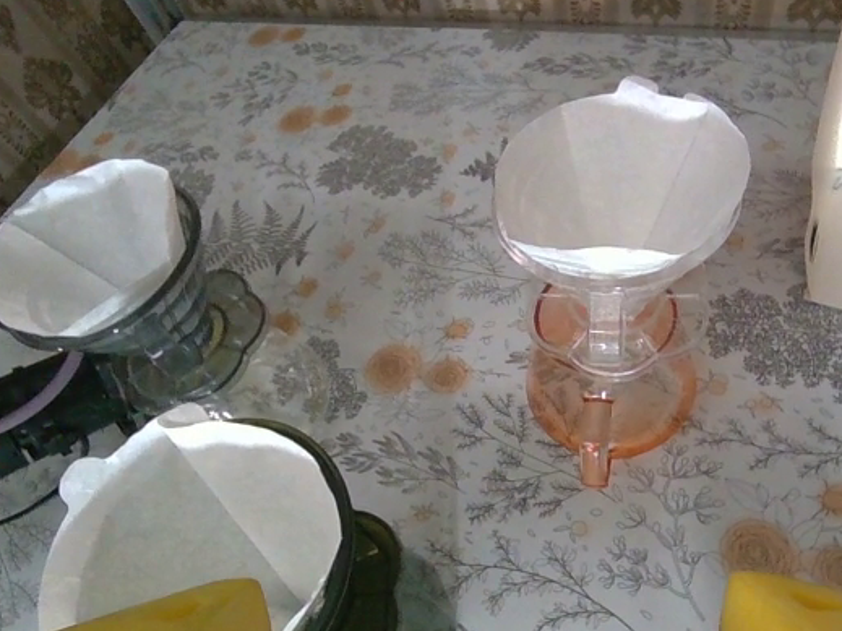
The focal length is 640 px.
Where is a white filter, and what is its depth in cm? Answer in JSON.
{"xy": [623, 182], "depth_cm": 28.7}
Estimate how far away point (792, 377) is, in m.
0.388
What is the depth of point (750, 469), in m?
0.365
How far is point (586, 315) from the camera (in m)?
0.328
